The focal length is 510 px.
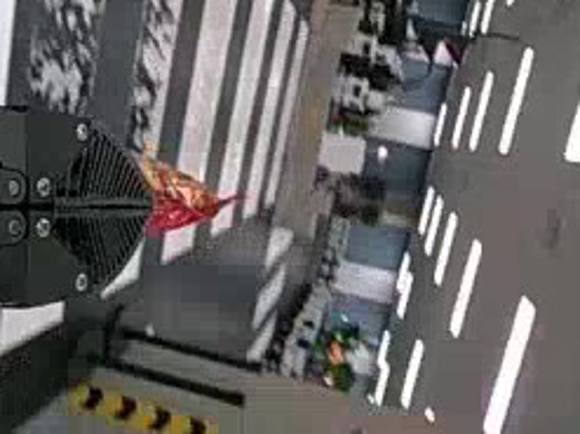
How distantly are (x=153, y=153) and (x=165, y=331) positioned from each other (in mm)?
1518

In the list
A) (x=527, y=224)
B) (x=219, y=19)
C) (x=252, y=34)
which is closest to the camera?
(x=219, y=19)

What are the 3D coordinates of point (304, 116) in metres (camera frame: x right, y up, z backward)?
(0.202, 1.405, -7.043)

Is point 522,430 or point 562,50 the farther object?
point 562,50

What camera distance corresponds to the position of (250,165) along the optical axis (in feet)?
16.59

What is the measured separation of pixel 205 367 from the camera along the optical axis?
341.4 cm

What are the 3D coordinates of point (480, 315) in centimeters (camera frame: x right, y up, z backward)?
(207.0, -107.1, -549.0)

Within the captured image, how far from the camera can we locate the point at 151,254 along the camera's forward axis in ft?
10.68

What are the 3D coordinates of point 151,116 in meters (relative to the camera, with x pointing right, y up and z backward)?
(-0.757, 0.556, -2.803)

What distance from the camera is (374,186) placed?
15.38 metres

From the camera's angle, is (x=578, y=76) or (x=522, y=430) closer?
(x=522, y=430)

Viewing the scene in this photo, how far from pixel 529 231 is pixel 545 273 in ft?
2.46

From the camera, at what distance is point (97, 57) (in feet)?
7.18

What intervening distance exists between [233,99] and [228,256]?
1.69 metres

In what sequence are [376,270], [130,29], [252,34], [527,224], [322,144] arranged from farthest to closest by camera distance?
[376,270], [322,144], [527,224], [252,34], [130,29]

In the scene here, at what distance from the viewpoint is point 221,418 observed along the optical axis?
2.73 metres

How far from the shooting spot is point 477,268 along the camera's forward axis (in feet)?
20.13

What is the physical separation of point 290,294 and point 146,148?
8125mm

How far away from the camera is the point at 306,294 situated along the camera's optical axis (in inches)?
524.04

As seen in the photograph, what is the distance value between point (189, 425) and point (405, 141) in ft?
44.39

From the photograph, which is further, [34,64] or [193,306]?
[193,306]

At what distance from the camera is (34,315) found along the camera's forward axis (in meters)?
2.20

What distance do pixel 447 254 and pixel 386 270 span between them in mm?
7199
